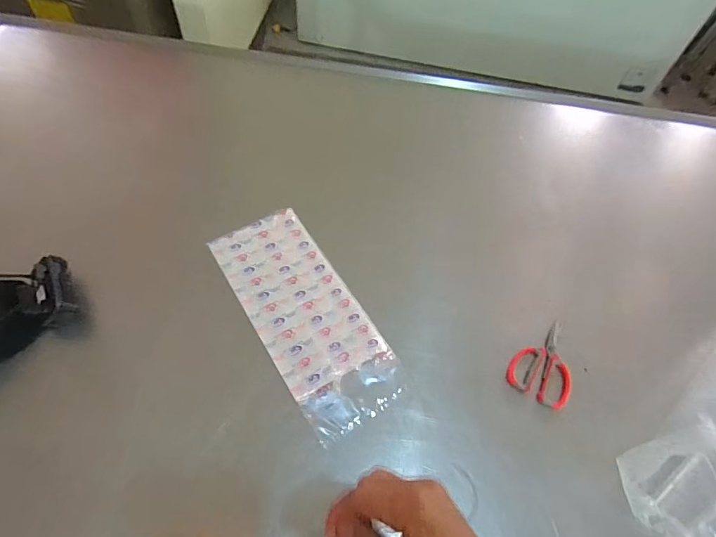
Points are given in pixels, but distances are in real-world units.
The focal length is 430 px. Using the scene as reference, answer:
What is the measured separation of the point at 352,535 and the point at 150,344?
44.4 centimetres

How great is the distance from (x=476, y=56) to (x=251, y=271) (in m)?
2.160

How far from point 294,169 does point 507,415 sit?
1.907ft

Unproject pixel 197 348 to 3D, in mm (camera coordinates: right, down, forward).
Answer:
(-232, 116, 628)

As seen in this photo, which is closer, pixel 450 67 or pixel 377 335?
pixel 377 335

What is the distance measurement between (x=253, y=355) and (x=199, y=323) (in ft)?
0.326

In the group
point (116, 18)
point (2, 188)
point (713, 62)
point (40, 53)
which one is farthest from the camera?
point (713, 62)

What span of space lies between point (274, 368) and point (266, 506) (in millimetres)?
172

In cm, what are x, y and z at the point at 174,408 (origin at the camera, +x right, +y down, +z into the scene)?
(-24.7, 18.8, 58.6)

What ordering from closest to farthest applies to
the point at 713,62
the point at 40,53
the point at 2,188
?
the point at 2,188
the point at 40,53
the point at 713,62

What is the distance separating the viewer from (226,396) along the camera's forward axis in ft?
1.962

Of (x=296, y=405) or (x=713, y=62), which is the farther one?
(x=713, y=62)

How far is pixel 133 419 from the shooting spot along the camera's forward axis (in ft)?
1.901

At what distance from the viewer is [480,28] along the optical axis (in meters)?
2.259

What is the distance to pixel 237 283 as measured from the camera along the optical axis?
68.5 centimetres

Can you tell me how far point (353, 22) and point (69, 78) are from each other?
1.708 meters

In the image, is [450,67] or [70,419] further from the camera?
[450,67]

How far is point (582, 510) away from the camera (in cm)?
54.5

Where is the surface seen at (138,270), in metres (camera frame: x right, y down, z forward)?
(-0.361, 0.004, 0.712)

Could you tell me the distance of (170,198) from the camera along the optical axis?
2.604 ft

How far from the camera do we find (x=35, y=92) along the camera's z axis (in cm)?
88.0

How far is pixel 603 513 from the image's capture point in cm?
54.5

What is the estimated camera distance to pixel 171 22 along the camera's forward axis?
164.2 centimetres
